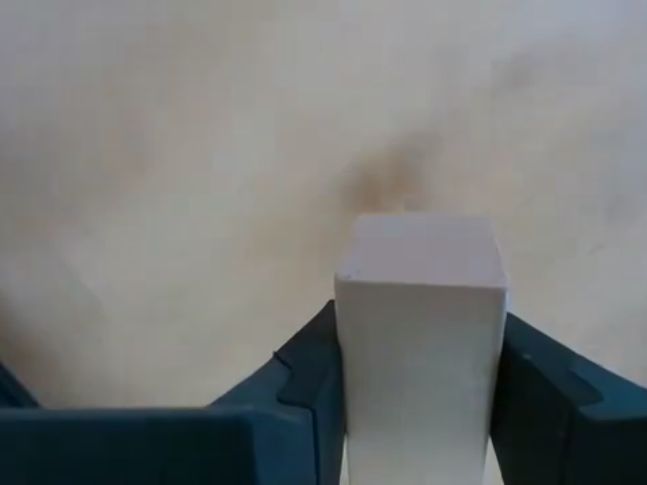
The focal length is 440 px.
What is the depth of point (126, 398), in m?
0.22
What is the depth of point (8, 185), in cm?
19.1
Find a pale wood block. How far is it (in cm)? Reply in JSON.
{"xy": [419, 280], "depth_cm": 7.6}
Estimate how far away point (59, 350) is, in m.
0.21
